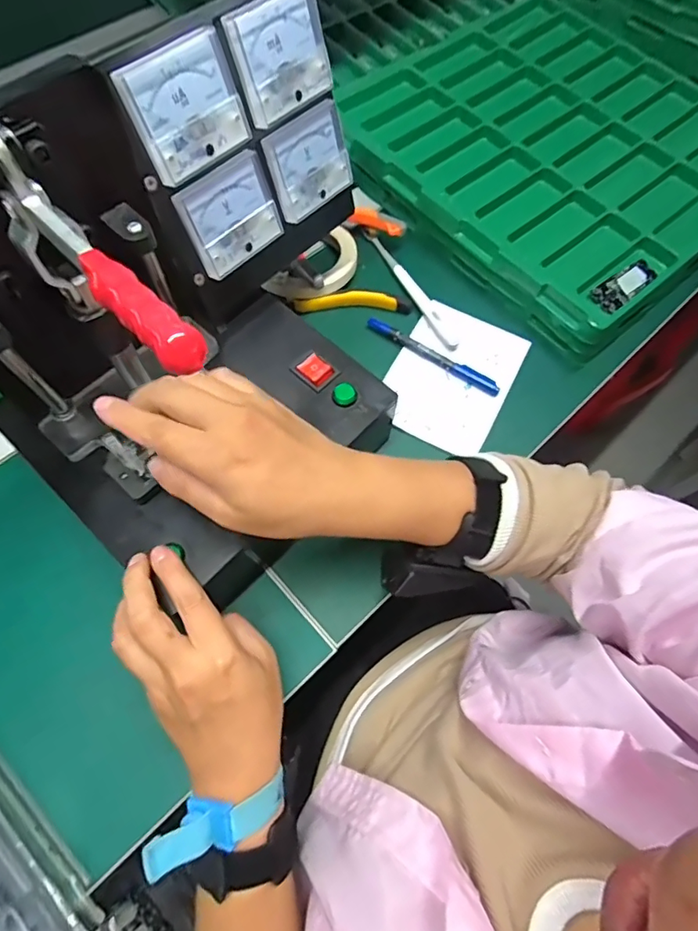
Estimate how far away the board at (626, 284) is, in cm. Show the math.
Opposite edges: (596, 305), (648, 266)
True size across the view: about 5.9 cm
Size in the image = sqrt((648 - 596)^2 + (305 - 266)^2) = 65 px
Focal length: about 500 px
Depth = focal length * true size / size in the image = 500 * 5.9 / 65 = 45.4 cm
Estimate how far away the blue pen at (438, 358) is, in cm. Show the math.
Opposite edges: (368, 321), (498, 391)
True size across the view: about 13.5 cm
Size in the image = sqrt((498 - 368)^2 + (391 - 321)^2) = 148 px
Depth = focal length * true size / size in the image = 500 * 13.5 / 148 = 45.6 cm
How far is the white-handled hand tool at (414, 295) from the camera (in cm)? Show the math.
Opposite edges: (369, 230), (455, 349)
True size across the view: about 14.3 cm
Size in the image = sqrt((455 - 369)^2 + (349 - 230)^2) = 147 px
Depth = focal length * true size / size in the image = 500 * 14.3 / 147 = 48.6 cm
